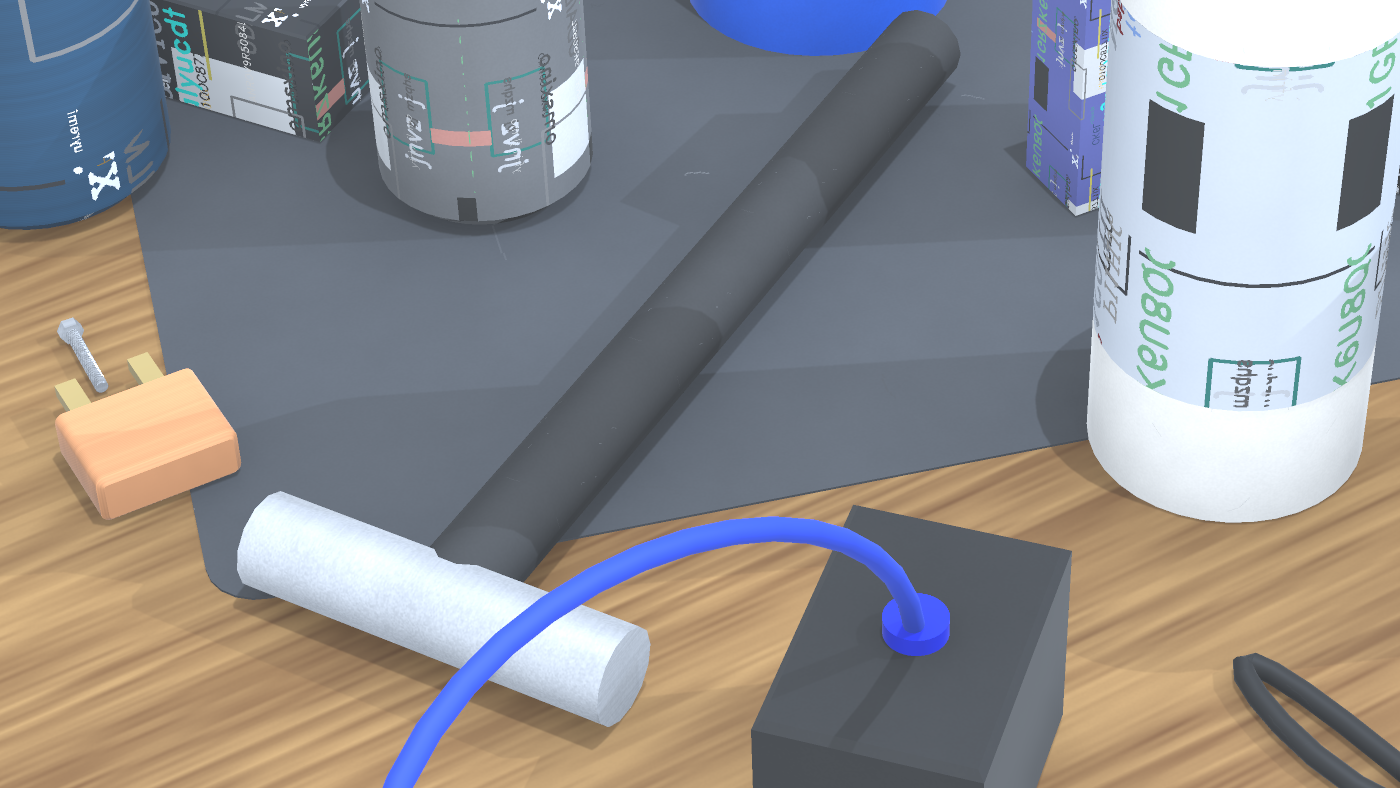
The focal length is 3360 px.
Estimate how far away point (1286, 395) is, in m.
0.877
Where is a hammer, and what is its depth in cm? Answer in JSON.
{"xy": [598, 422], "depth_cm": 90.8}
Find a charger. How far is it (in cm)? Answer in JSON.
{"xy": [145, 439], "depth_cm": 92.1}
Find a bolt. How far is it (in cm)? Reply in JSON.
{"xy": [81, 350], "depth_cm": 96.8}
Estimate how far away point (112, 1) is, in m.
0.981
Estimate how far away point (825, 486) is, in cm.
92.1
